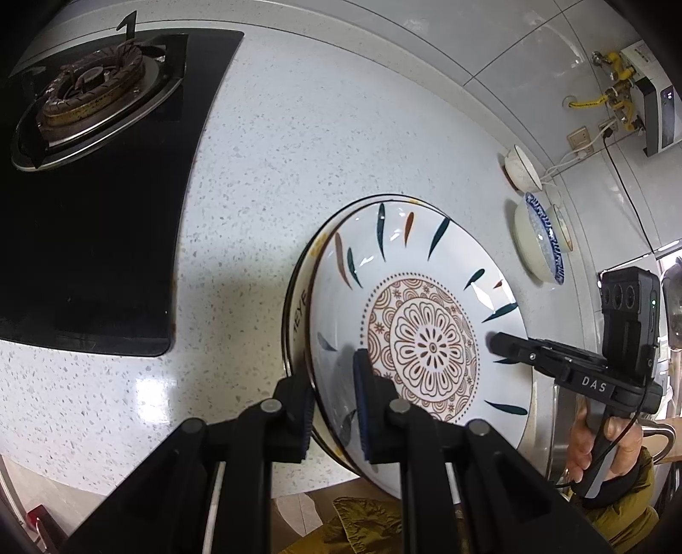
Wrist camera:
Prompt: How far are the surface at column 407, row 245 and the surface at column 140, row 163 from each other?
Response: 20.6 cm

Prompt: How far are the surface at column 318, row 145 and the surface at column 385, row 131 from each other?
Response: 10.8 cm

Prompt: How far are the surface at column 127, row 174 and the surface at column 438, row 294 from each other?
Response: 24.7 cm

Prompt: Ranking the surface at column 407, row 245 and the surface at column 176, row 287 by distance from the camera, which comes out farther?
Response: The surface at column 407, row 245

Prompt: Could you check if the surface at column 385, row 131 is closer to the camera than 40 cm? Return a boolean.
Response: True

Prompt: I'm checking: the surface at column 140, row 163 further than 8 cm from the camera? Return a boolean.
Response: True

